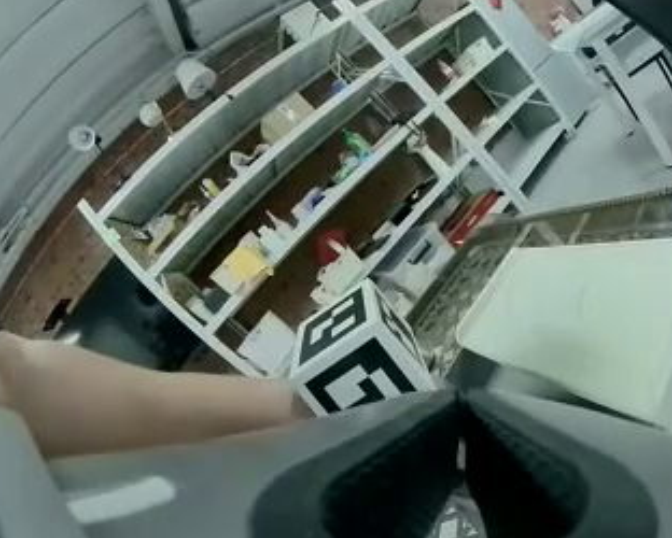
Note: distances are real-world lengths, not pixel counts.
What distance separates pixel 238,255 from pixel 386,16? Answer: 2.08 metres.
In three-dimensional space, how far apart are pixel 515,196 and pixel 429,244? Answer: 0.76 metres.
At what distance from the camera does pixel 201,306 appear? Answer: 1.78 metres.
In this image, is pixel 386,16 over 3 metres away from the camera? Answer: No.
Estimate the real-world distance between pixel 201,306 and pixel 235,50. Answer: 1.89 metres.
